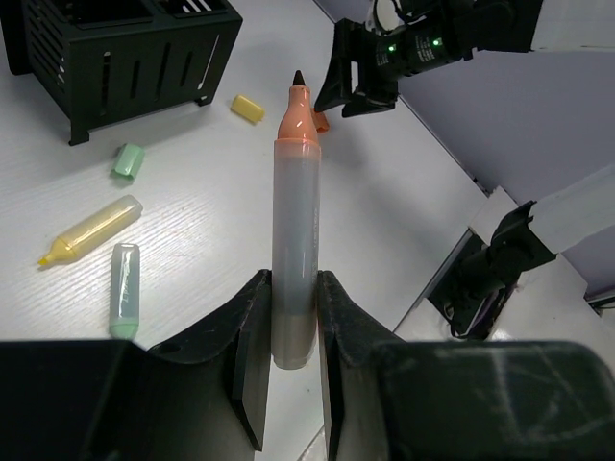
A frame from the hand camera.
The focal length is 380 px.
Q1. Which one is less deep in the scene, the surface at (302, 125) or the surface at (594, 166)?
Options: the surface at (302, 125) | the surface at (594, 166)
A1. the surface at (302, 125)

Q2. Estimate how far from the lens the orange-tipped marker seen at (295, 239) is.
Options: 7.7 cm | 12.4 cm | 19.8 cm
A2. 12.4 cm

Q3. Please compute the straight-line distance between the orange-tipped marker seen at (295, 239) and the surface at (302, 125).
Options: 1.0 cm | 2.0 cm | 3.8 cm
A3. 3.8 cm

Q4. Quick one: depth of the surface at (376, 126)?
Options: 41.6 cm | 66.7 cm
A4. 66.7 cm

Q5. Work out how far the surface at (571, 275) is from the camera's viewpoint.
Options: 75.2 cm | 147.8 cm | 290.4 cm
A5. 75.2 cm

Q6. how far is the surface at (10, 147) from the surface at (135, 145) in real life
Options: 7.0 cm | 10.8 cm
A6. 10.8 cm

